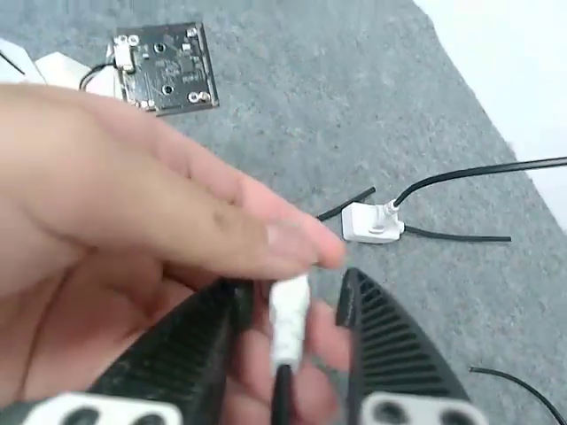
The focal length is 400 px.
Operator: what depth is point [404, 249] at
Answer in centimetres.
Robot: 37.1 cm.
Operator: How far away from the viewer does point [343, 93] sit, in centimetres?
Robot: 42.1 cm.
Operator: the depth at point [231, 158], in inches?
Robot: 13.5 in.
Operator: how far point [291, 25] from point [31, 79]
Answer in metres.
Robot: 0.256 m.
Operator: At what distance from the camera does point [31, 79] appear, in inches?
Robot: 11.9 in.
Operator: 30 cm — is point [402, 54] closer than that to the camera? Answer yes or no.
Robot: No.
